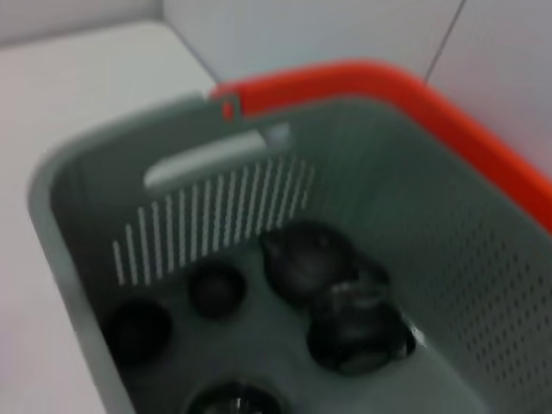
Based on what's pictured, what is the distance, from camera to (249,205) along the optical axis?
0.405 m

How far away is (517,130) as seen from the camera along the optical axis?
335mm

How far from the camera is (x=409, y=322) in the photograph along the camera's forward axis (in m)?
0.452

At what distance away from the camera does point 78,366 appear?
0.384 m

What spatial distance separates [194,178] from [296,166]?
0.288 feet

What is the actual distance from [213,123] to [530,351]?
0.860 feet

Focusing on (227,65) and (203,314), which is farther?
(227,65)

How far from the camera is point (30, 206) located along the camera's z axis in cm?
24.3

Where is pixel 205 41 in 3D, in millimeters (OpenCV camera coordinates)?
(-89, -198, 619)

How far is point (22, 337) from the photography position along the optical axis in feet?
1.282

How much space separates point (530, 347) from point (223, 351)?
22.1cm

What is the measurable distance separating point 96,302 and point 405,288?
0.807 ft

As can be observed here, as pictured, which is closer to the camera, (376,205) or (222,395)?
(222,395)

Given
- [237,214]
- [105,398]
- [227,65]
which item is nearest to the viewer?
[105,398]

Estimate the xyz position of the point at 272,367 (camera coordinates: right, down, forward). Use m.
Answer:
(-0.007, 0.123, 0.409)

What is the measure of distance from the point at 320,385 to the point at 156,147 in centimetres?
22.7

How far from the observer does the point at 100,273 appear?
355mm

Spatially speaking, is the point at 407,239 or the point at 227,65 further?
the point at 227,65

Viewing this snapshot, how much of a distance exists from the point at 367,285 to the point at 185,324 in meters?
0.149

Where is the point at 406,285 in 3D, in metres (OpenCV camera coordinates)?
(0.105, 0.064, 0.440)

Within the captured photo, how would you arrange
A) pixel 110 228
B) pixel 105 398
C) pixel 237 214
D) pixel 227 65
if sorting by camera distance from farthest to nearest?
pixel 227 65, pixel 237 214, pixel 110 228, pixel 105 398

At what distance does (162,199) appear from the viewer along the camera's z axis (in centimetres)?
33.6

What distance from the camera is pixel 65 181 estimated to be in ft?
0.889
